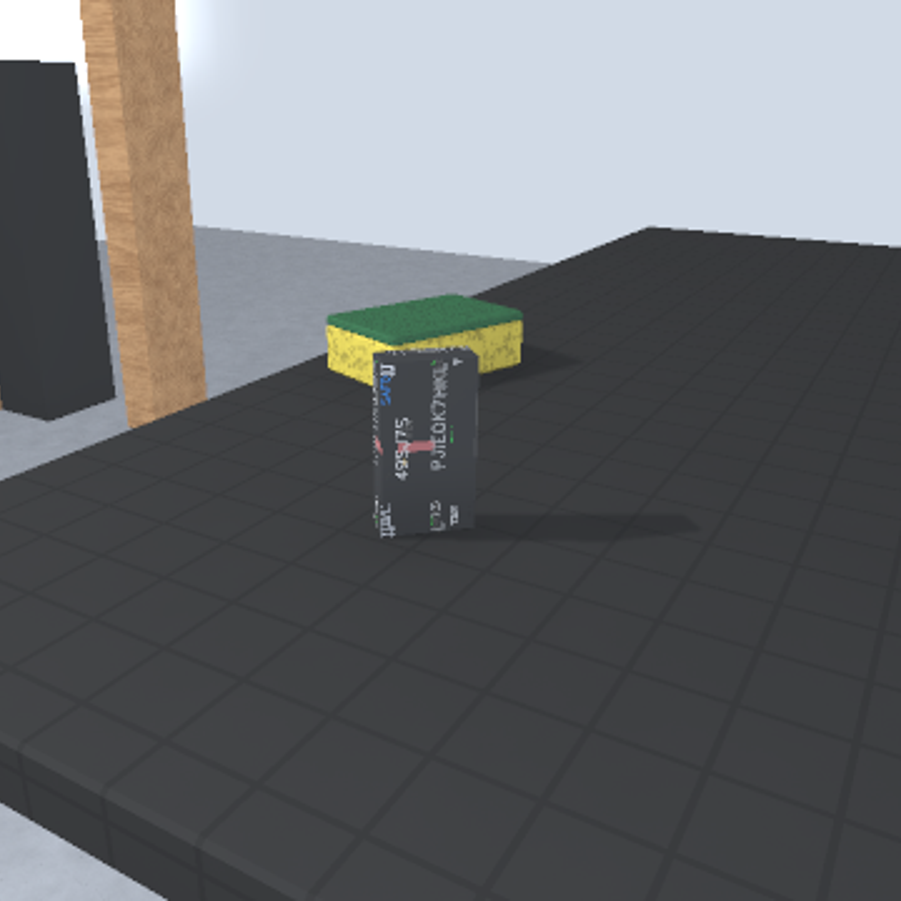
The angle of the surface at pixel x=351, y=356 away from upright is 0 degrees.
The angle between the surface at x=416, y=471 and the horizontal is 90 degrees.
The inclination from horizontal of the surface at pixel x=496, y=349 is 90 degrees.
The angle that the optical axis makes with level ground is 22 degrees.
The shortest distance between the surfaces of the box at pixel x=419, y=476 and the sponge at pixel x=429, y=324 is 17.2 centimetres.
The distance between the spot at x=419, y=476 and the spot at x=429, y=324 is 22.3 centimetres.
